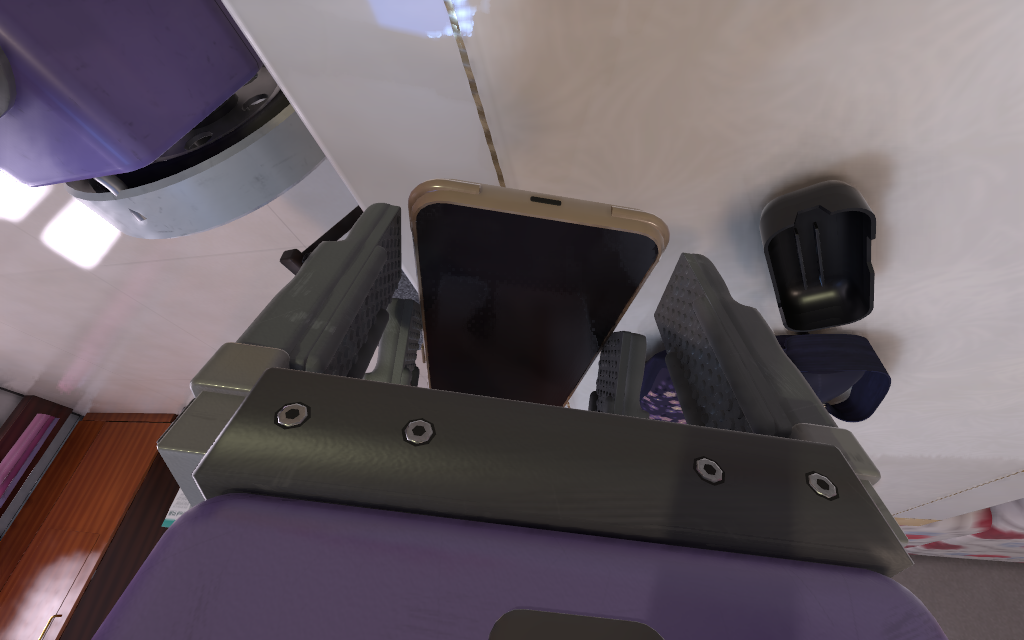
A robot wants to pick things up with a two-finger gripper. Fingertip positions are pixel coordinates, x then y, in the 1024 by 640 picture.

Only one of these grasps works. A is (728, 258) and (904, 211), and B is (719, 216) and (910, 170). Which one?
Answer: A

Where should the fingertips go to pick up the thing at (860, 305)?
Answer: [[746, 269], [884, 232]]

